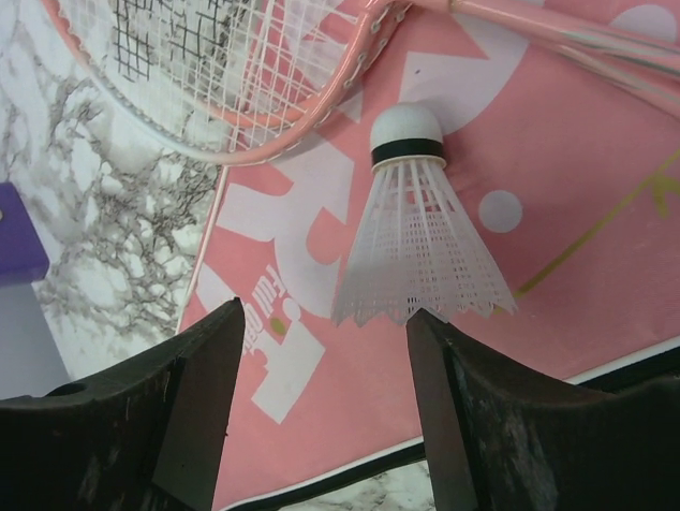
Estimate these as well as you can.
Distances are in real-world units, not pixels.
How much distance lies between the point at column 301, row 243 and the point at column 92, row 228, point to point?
approx. 26.8 cm
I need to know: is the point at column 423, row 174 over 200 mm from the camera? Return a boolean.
false
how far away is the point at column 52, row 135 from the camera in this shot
approx. 37.8 cm
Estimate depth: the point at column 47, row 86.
approx. 35.7 cm
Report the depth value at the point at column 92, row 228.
approx. 38.0 cm
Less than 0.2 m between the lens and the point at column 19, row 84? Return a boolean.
false
